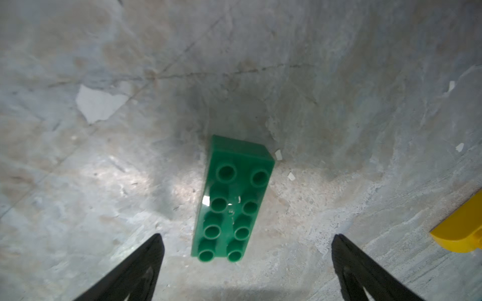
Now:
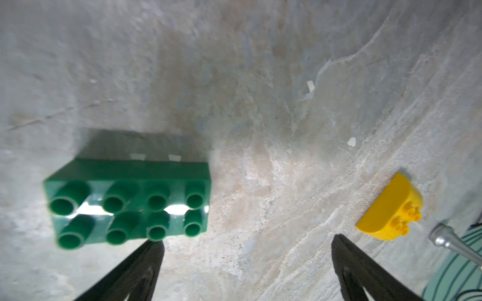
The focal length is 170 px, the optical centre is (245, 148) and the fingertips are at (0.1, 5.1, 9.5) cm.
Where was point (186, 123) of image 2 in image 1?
[350, 97]
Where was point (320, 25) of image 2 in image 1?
[479, 32]
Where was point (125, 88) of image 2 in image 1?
[323, 56]
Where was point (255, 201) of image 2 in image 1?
[366, 184]
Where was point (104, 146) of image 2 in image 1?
[287, 103]
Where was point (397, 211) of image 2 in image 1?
[480, 225]
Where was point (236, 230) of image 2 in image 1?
[341, 208]
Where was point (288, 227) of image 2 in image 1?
[378, 217]
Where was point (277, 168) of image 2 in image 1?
[394, 157]
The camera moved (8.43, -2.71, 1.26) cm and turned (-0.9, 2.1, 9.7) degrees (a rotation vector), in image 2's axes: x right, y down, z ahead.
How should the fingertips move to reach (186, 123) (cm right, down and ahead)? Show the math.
Match in image 1: (350, 97)
Lens distortion: small
Without the rotation = (350, 97) rotated by (0.9, -2.1, -9.7) degrees = (332, 79)
Shift in x = 332 − 186 = 146 px
Pixels from centre = 332 − 245 = 87 px
Depth = (focal length × move right − pixels from centre × move ahead) ÷ shift = (170 × 8.43 − 87 × 1.26) ÷ 146 = (1433.1 − 109.62) ÷ 146 = 1323.48 ÷ 146 = 9.1 cm
Right of the camera = (x − centre x) × depth ÷ focal length = (186 − 245) × 9.1 ÷ 170 = -3.2 cm
Down from the camera = (y − centre y) × depth ÷ focal length = (123 − 148) × 9.1 ÷ 170 = -1.3 cm
Offset = (right, down, depth) − fingertips = (-3.2, -1.3, 9.1) − (0.1, 5.1, 9.5) = (-3.3, -6.4, -0.4) cm
If I closed now, would that point be between the fingertips? no
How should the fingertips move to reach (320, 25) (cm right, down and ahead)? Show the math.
Match in image 1: (479, 32)
Lens distortion: small
Without the rotation = (479, 32) rotated by (0.9, -2.1, -9.7) degrees = (443, -3)
Shift in x = 443 − 320 = 123 px
Pixels from centre = 443 − 245 = 198 px
Depth = (focal length × move right − pixels from centre × move ahead) ÷ shift = (170 × 8.43 − 198 × 1.26) ÷ 123 = (1433.1 − 249.48) ÷ 123 = 1183.62 ÷ 123 = 9.6 cm
Right of the camera ≈ 4.2 cm
Down from the camera ≈ -6.5 cm
Offset = (right, down, depth) − fingertips = (4.2, -6.5, 9.6) − (0.1, 5.1, 9.5) = (4.1, -11.6, 0.1) cm
If I closed now, would that point be between the fingertips? no
